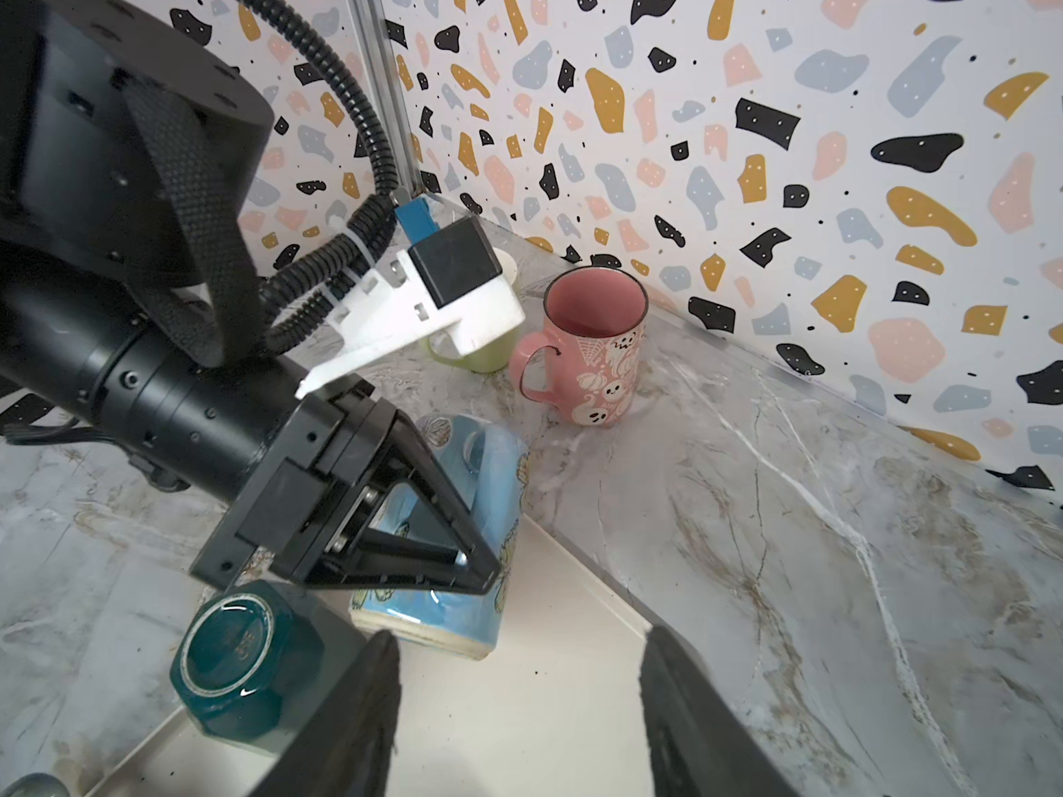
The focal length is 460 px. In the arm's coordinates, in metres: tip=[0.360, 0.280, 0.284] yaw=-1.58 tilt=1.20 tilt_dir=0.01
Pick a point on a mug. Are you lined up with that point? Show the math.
Mug: pixel (597, 302)
Where the gripper would land if lowered vertically: (543, 775)
Offset right in the picture ~ 0.065 m
Offset up in the picture ~ 0.314 m
Picture right, in the arm's axes = (cos(yaw), sin(yaw)) = (cos(-1.58), sin(-1.58)) = (-0.009, -1.000)
Picture up, in the arm's axes = (-sin(yaw), cos(yaw)) = (1.000, -0.009)
Move = offset right * picture right + offset up * picture up = 0.065 * (-0.009, -1.000) + 0.314 * (1.000, -0.009) = (0.313, -0.068) m
Target = tip + move = (0.360, 0.280) + (0.313, -0.068) = (0.673, 0.212) m
Distance to move = sqrt(0.313**2 + (-0.068)**2) = 0.320 m
Lined up (within 0.02 m)? 0.320 >= 0.02, so no
